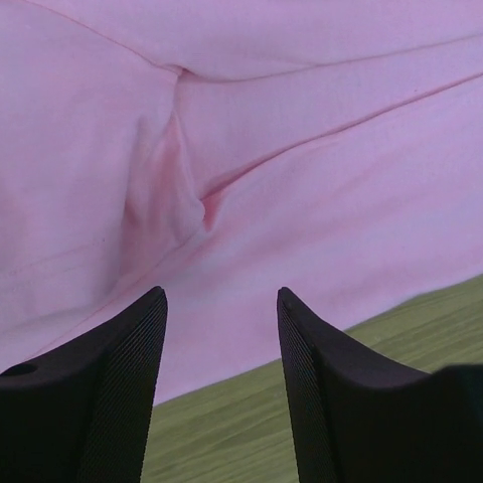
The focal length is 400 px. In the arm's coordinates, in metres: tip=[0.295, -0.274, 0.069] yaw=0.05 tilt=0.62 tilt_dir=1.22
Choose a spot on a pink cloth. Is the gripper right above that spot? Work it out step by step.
Pink cloth: at (350, 153)
Going straight down, the gripper lands at: (196, 255)
Offset right in the picture ≈ 0.078 m
Offset up in the picture ≈ 0.047 m
Picture right, in the arm's axes = (cos(yaw), sin(yaw)) = (cos(0.05), sin(0.05)) = (0.999, 0.050)
Picture up, in the arm's axes = (-sin(yaw), cos(yaw)) = (-0.050, 0.999)
Move = offset right × picture right + offset up × picture up = 0.078 × (0.999, 0.050) + 0.047 × (-0.050, 0.999) = (0.076, 0.051) m
Target = tip + move = (0.295, -0.274) + (0.076, 0.051) = (0.371, -0.223) m
Length of the move = √(0.076² + 0.051²) = 0.092 m
Lined up (within 0.02 m)? 0.092 ≥ 0.02, so no
